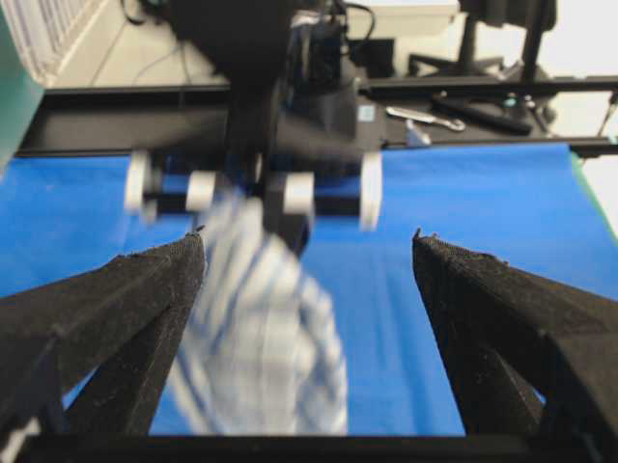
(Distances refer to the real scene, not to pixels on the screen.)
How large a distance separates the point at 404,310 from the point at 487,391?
44.5 cm

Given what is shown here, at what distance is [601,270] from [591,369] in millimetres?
574

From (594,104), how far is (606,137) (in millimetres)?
123

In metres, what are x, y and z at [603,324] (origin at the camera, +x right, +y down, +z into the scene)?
(0.047, 0.015, 0.094)

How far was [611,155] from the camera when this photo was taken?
2.522 ft

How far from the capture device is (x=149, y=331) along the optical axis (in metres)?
0.140

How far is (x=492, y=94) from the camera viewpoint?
906mm

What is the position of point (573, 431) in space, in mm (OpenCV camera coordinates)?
(39, 29, 86)

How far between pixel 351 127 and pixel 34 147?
0.421 m

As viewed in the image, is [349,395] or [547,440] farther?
[349,395]

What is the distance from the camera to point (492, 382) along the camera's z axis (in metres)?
0.129

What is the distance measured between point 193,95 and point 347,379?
1.796 ft

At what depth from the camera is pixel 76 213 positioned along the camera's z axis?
2.269 feet

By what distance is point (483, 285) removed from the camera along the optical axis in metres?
0.116

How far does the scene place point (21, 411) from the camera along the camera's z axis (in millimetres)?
89

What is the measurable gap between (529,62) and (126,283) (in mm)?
885

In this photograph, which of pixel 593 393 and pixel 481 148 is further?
pixel 481 148

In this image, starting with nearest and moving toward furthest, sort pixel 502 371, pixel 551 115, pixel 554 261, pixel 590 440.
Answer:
1. pixel 590 440
2. pixel 502 371
3. pixel 554 261
4. pixel 551 115

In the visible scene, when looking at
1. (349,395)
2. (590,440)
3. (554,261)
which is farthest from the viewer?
(554,261)

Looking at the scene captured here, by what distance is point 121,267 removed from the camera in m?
0.130

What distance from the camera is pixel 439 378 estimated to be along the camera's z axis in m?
0.503

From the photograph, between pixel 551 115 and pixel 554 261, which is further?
pixel 551 115

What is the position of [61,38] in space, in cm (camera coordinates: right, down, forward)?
(-91.5, -73.2, 236.6)
